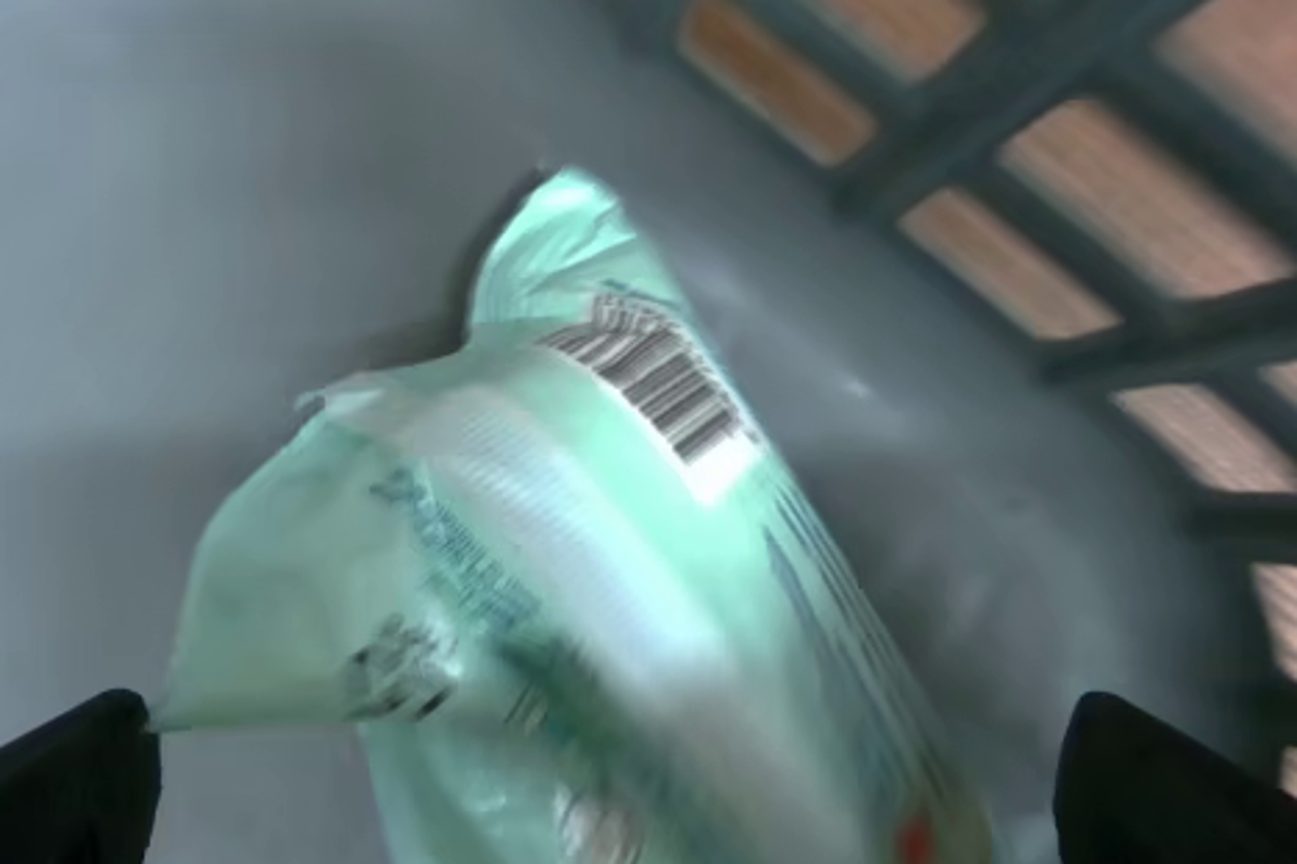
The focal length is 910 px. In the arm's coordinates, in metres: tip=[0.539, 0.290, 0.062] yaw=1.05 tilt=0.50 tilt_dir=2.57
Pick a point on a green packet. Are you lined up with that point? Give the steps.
Green packet: at (520, 573)
Spot straight below the gripper: (582, 685)
Offset right in the image ~ -0.009 m
Offset up in the image ~ 0.016 m
Image right, in the arm's axes = (cos(yaw), sin(yaw)) = (cos(1.05), sin(1.05)) = (0.498, 0.867)
Image up, in the arm's axes = (-sin(yaw), cos(yaw)) = (-0.867, 0.498)
Move = offset right * image right + offset up * image up = -0.009 * (0.498, 0.867) + 0.016 * (-0.867, 0.498) = (-0.018, 0.000) m
Target = tip + move = (0.539, 0.290) + (-0.018, 0.000) = (0.521, 0.290) m
Length of the move = sqrt((-0.018)**2 + 0.000**2) = 0.018 m
Lined up (within 0.02 m)? 0.018 < 0.02, so yes
